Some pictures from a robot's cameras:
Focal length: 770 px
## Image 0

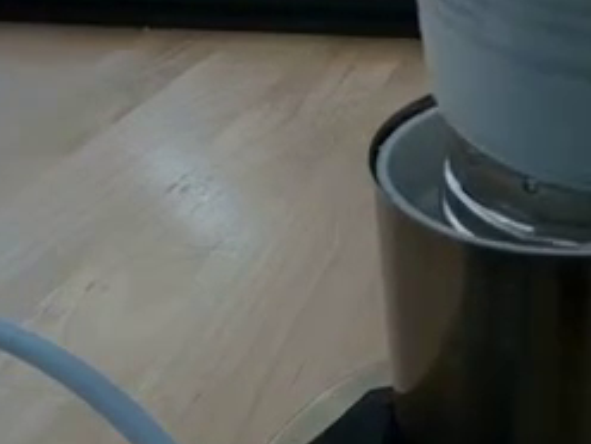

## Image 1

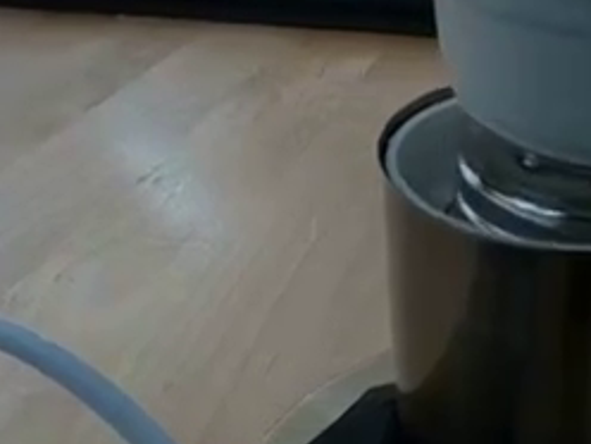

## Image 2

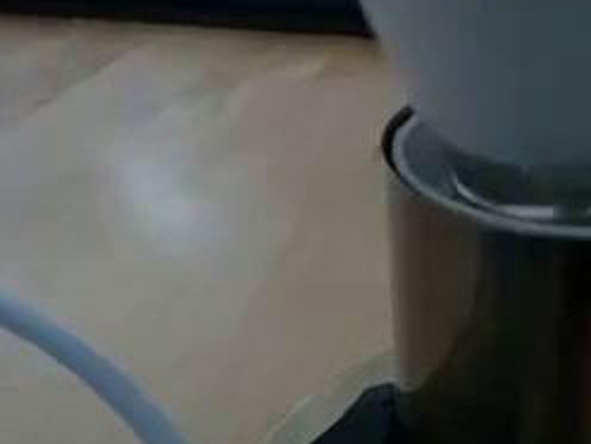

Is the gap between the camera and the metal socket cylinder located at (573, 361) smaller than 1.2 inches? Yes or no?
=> no
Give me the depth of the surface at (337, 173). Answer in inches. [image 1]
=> 9.6
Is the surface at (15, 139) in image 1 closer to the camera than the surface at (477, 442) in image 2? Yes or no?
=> no
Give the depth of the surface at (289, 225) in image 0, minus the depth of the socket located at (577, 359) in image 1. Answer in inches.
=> 6.2
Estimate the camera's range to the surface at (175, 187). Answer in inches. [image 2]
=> 9.8
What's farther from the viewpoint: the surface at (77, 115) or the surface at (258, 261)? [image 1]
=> surface at (77, 115)
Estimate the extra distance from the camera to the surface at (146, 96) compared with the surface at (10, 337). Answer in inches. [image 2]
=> 5.1
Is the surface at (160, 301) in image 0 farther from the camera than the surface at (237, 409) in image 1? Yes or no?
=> yes
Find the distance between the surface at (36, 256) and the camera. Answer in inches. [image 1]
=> 8.6
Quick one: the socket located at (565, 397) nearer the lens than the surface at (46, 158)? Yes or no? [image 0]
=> yes
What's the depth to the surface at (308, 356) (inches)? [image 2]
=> 6.7
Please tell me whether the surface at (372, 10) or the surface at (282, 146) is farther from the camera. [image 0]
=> surface at (372, 10)
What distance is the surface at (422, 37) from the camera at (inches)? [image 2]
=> 2.4
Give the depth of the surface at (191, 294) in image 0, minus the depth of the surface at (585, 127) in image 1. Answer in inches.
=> 5.6
